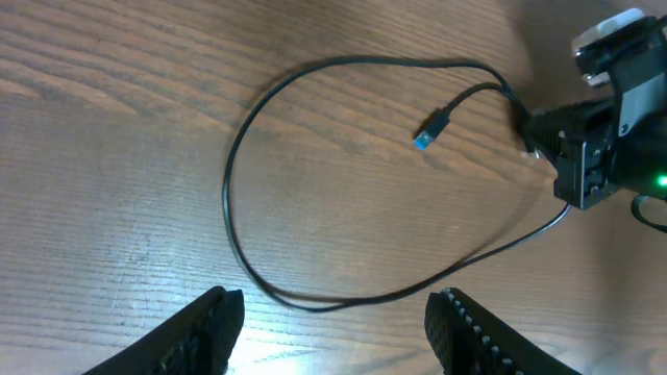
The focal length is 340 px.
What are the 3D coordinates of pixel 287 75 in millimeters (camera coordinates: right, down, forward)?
(-40, -92, 276)

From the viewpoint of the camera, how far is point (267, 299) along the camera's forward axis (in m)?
0.290

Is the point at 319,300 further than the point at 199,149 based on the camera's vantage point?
Yes

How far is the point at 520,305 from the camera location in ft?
1.218

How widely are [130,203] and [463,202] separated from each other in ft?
0.962

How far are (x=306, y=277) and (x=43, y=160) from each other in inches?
8.44

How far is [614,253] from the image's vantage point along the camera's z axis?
1.331ft

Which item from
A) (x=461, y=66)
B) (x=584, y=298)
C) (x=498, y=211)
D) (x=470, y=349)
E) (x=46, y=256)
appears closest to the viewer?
(x=470, y=349)

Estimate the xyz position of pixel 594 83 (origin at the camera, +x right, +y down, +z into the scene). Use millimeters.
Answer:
(189, -76, 245)

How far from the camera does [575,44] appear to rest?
0.247 metres

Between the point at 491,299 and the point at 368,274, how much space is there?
148 millimetres

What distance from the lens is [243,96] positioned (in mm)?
269

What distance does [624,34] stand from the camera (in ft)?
0.744

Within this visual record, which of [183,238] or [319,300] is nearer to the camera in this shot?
[183,238]

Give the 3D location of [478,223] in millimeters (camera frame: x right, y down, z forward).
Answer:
(146, 36, 344)

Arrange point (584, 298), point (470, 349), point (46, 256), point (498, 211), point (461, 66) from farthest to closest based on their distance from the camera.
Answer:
point (584, 298), point (498, 211), point (461, 66), point (46, 256), point (470, 349)

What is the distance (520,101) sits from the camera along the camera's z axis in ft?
1.130

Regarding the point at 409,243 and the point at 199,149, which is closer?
the point at 199,149

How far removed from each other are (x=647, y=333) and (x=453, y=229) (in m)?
0.340

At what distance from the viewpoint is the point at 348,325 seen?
0.315 metres

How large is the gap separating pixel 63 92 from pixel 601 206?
1.752 feet

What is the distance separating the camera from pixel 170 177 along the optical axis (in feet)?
0.851

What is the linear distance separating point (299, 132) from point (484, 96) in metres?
0.188
